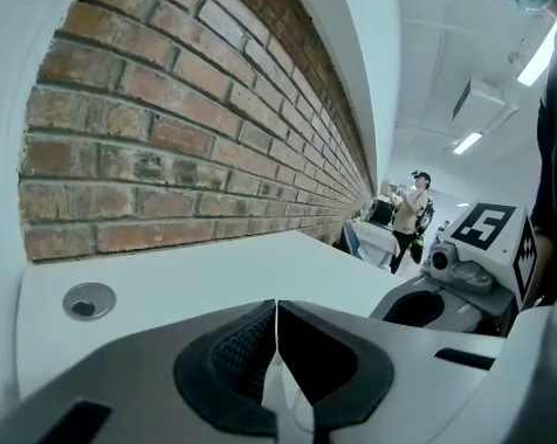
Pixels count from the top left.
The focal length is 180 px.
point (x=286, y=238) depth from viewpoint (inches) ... 25.9
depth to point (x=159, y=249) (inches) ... 11.9
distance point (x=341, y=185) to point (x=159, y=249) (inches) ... 48.5
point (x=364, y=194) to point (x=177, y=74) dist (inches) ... 119.4
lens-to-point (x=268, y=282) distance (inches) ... 13.8
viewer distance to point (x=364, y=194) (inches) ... 109.0
